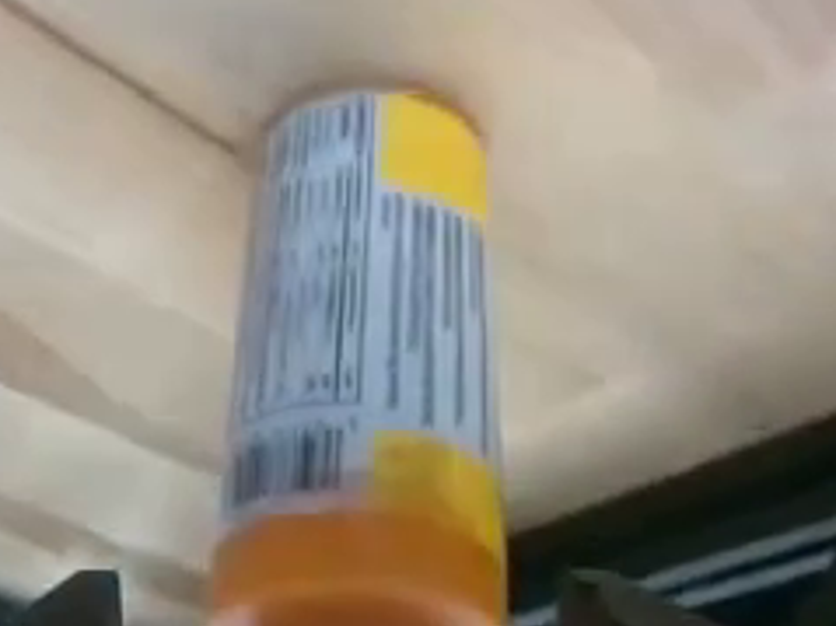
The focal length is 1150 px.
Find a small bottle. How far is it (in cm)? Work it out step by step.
Location: (358, 550)
Edge pixels: (211, 582), (505, 582)
Apparent size = 505 − 211 = 294 px
Real size ≈ 3.3 cm
Distance from the camera = focal length × real size ÷ apparent size = 1150 × 3.3 ÷ 294 = 12.9 cm
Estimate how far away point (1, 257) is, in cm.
19.2
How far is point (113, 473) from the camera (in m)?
0.256
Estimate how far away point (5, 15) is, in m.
0.149
